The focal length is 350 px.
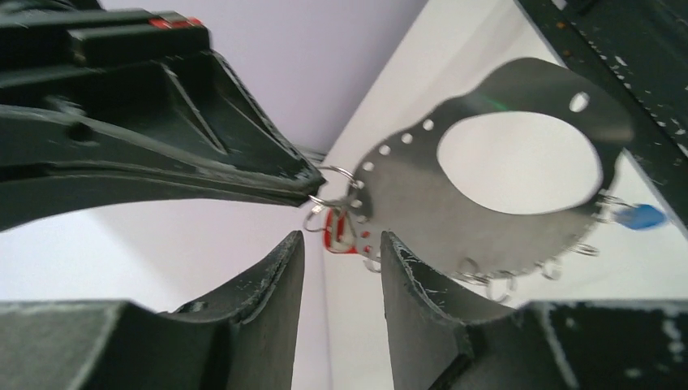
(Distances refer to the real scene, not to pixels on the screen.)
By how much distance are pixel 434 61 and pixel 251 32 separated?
430 mm

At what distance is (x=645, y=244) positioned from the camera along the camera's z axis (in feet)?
1.014

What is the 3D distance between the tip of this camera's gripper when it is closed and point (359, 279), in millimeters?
624

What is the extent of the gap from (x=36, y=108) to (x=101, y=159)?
0.027 m

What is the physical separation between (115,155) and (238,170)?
42 millimetres

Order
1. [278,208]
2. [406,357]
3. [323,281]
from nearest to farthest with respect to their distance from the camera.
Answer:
[406,357]
[323,281]
[278,208]

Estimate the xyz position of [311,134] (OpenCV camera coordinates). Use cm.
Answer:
(-10.5, -19.1, 108.0)

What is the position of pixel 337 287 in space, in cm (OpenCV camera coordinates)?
(-1.9, 21.7, 83.5)

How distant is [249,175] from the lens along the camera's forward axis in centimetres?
12.6

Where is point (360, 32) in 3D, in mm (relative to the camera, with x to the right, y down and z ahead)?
(35, -387, 824)

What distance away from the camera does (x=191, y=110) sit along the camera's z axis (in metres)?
0.139

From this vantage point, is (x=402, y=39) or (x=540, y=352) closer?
(x=540, y=352)

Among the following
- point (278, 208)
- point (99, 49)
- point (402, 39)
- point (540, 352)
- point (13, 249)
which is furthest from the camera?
point (278, 208)

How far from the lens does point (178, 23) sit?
0.474 ft

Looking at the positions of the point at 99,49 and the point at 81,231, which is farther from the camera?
the point at 81,231

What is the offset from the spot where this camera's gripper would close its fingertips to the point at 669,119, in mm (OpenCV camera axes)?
(289, -86, 158)

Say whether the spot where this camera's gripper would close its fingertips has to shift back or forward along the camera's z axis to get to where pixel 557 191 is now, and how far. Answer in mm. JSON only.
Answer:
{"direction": "forward", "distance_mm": 241}

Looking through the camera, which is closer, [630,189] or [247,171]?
[247,171]

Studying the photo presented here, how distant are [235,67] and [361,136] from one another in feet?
1.172

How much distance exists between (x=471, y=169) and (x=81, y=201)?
48.0 cm

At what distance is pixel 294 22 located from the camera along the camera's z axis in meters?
0.789

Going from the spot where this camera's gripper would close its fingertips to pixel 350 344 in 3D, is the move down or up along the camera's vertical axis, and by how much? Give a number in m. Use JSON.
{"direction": "down", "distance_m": 0.293}

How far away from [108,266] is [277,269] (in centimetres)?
78.2

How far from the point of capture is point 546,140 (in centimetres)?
41.5

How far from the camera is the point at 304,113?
3.309ft

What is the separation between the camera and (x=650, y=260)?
0.304 m

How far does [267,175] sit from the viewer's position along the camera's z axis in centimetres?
12.7
